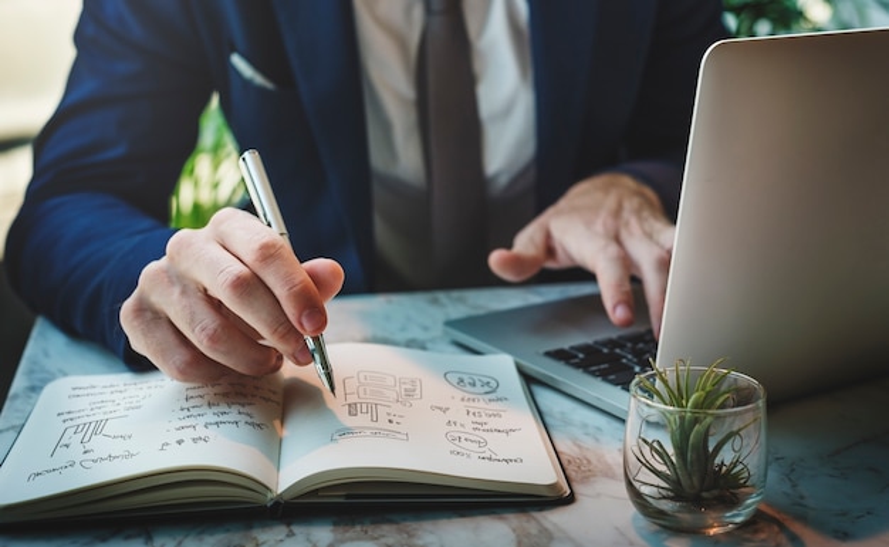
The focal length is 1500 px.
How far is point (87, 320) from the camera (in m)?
0.944
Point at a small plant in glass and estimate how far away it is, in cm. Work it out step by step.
Pixel: (696, 446)
Endpoints: (693, 367), (699, 532)
Span in pixels = √((699 - 693)² + (532 - 367)²) = 165 px
Actual span ≈ 7.5 cm
Depth = focal length × actual span / span in pixels = 1500 × 7.5 / 165 = 68.2 cm
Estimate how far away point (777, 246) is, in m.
0.744
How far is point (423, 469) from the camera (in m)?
0.713
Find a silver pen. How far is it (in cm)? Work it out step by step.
Pixel: (277, 223)
Endpoints: (246, 152), (334, 394)
Span in pixels = √((334 - 246)² + (394 - 152)²) = 258 px
Actual span ≈ 13.9 cm
Depth = focal length × actual span / span in pixels = 1500 × 13.9 / 258 = 80.8 cm
